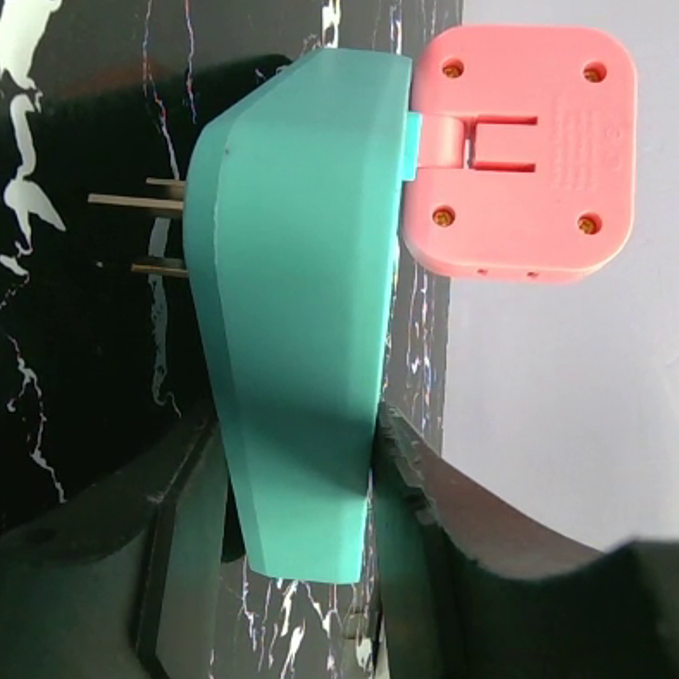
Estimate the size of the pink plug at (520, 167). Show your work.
Actual size ≈ 6.9 cm
Edges: (516, 282), (526, 25)
Size in pixels = √((526 − 516)² + (282 − 25)²) = 257 px
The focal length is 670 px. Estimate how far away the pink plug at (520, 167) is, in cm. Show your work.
Depth = focal length × actual size ÷ size in pixels = 670 × 6.9 ÷ 257 = 18.0 cm
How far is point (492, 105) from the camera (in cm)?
17.5
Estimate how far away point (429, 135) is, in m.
0.18
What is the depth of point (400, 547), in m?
0.10
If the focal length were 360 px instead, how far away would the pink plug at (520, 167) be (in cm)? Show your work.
Depth = focal length × actual size ÷ size in pixels = 360 × 6.9 ÷ 257 = 9.7 cm
